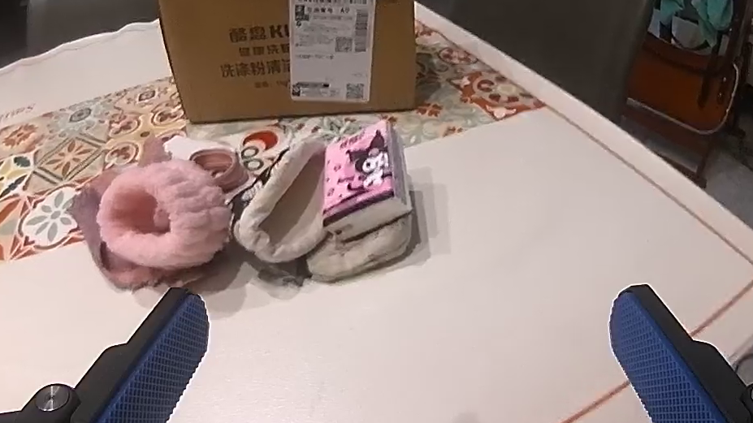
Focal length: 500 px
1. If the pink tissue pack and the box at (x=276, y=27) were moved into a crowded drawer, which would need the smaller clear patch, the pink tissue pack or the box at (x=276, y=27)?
the pink tissue pack
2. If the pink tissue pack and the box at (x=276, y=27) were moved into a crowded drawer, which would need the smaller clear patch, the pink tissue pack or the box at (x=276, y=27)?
the pink tissue pack
